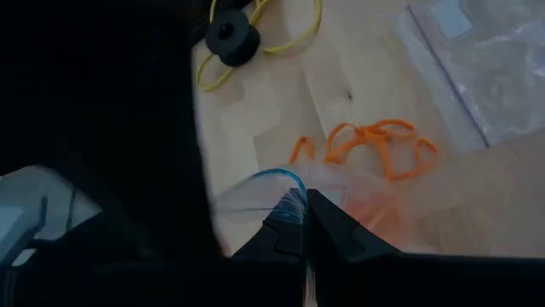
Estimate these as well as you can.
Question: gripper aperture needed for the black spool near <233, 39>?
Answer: About 7.5 centimetres.

